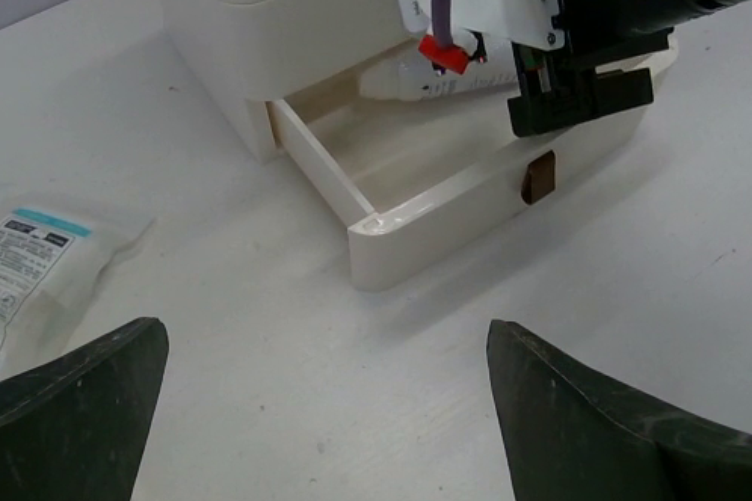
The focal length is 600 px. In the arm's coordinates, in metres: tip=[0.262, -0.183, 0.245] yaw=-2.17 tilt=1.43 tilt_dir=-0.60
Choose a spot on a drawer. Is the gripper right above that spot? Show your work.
Drawer: at (435, 207)
Where the gripper would land: (348, 497)
Offset right in the picture ≈ 0.054 m
Offset up in the picture ≈ 0.148 m
Picture right, in the arm's axes = (cos(yaw), sin(yaw)) = (cos(-2.17), sin(-2.17)) = (-0.564, -0.826)
Picture up, in the arm's axes = (-sin(yaw), cos(yaw)) = (0.826, -0.564)
Move = offset right × picture right + offset up × picture up = 0.054 × (-0.564, -0.826) + 0.148 × (0.826, -0.564) = (0.092, -0.128) m
Target = tip + move = (0.262, -0.183) + (0.092, -0.128) = (0.354, -0.311) m
Distance to move = √(0.092² + (-0.128)²) = 0.158 m
Lined up (within 0.02 m)? 0.158 ≥ 0.02, so no
